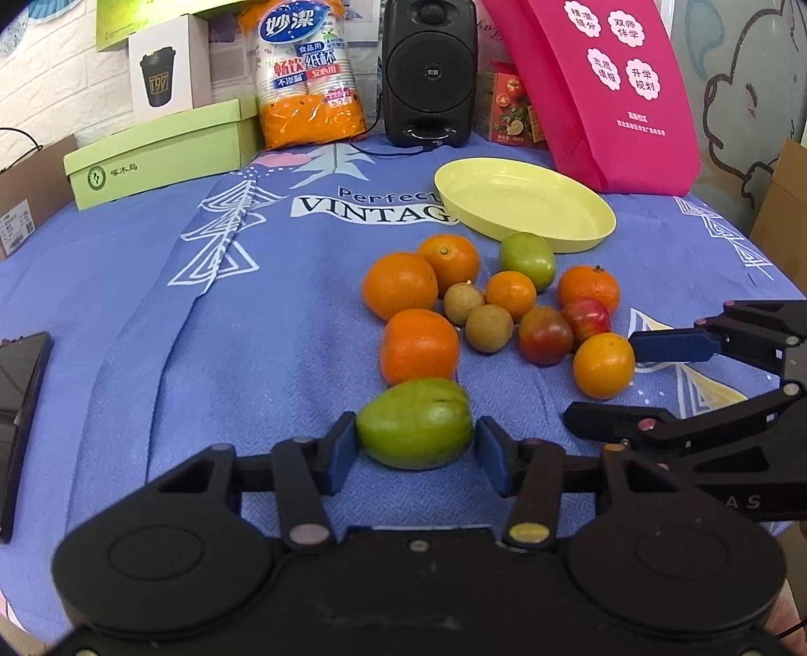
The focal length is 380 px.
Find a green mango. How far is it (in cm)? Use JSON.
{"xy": [414, 423], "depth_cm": 13.6}
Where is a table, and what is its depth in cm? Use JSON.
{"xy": [125, 283], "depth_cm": 23.1}
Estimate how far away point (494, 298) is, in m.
0.210
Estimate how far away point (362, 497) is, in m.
0.139
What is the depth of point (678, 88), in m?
0.405
